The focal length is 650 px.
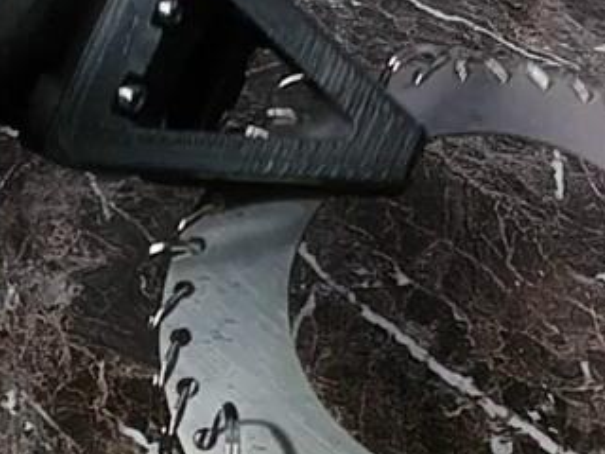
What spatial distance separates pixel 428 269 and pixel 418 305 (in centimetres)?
2.2

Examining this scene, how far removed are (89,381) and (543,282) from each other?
21.1 centimetres

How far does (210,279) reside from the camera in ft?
1.00

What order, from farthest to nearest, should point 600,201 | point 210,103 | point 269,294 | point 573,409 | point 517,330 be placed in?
point 600,201 > point 269,294 > point 517,330 > point 573,409 > point 210,103

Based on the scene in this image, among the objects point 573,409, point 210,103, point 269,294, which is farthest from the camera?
point 269,294

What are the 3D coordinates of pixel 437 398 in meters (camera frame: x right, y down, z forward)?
(0.056, 0.070, 0.256)

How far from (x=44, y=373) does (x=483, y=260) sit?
0.691 ft

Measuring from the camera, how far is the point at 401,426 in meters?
0.25

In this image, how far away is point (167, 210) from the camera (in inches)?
13.35

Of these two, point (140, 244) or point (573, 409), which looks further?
point (140, 244)

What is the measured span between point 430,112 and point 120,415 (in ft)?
0.81

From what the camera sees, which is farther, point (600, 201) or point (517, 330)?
point (600, 201)

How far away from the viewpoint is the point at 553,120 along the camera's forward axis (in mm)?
369

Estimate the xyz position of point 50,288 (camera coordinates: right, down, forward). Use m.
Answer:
(-0.126, 0.032, 0.307)

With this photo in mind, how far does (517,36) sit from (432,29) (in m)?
0.06

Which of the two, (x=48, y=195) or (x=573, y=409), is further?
(x=48, y=195)

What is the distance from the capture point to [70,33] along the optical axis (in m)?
0.14

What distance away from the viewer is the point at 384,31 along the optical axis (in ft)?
1.47

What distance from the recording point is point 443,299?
0.29 meters

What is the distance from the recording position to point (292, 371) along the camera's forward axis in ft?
0.88

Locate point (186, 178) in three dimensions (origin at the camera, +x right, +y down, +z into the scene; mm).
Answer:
(-26, -11, 144)

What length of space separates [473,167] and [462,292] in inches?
3.39

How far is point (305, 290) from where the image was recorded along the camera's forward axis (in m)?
0.30
